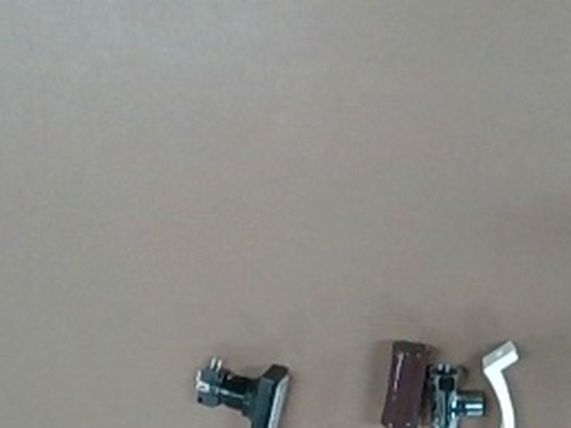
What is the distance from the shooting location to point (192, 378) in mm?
644

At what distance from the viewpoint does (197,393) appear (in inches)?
24.92

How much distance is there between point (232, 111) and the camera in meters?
0.612

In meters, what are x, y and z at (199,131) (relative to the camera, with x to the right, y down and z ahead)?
(-0.060, -0.058, 0.617)

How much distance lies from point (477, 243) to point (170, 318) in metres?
0.232

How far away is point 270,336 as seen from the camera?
63.3 centimetres

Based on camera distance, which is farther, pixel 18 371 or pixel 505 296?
pixel 18 371

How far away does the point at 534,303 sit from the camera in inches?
23.97

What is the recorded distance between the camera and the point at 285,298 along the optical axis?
628 mm

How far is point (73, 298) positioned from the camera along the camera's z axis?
64.4 centimetres

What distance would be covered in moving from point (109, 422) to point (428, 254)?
27.5 centimetres

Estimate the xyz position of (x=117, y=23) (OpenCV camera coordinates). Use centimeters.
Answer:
(-11.6, -13.2, 61.1)

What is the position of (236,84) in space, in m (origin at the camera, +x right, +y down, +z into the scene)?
(-0.033, -0.090, 0.609)

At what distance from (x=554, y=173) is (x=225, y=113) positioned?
236 millimetres

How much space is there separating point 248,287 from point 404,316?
0.117 m

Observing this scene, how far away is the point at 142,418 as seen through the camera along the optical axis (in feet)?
2.141

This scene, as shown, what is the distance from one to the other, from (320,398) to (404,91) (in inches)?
9.20

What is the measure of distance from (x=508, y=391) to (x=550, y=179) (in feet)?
0.522

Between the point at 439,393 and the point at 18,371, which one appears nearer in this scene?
the point at 439,393

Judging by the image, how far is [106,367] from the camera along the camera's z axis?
25.57 inches

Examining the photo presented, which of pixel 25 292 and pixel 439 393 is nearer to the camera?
pixel 439 393
